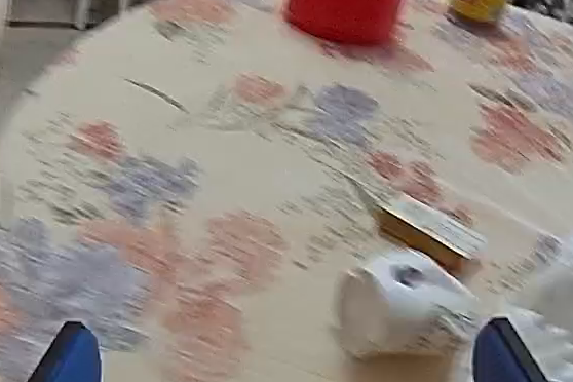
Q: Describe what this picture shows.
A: A blurry view of a table with a floral tablecloth holding a white roll-like object, a small box, some white crumpled material, and red and yellow objects near the top edge.
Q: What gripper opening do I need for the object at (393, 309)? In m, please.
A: 0.070
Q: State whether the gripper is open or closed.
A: The gripper is open.
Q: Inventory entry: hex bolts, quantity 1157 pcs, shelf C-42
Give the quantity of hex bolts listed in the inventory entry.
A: 1157 pcs
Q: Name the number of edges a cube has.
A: 12 edges
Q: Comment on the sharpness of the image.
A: Blurry, apparently from motion
